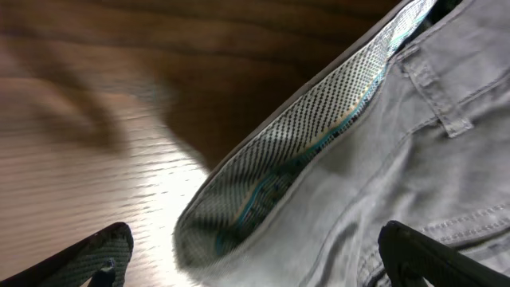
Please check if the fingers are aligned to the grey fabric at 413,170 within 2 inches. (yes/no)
no
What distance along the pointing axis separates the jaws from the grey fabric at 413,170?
About 2.5 inches.
